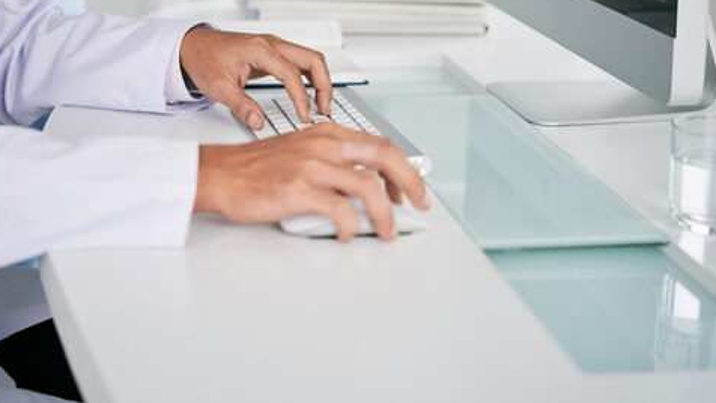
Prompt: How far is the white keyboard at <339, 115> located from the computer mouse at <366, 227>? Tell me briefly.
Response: Estimated: 0.27 meters.

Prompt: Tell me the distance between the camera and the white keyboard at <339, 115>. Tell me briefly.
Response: That's 1.64 meters.

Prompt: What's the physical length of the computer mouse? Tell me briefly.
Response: Maybe 0.10 meters.

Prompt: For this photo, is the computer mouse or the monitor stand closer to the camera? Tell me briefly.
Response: The computer mouse is nearer the lens.

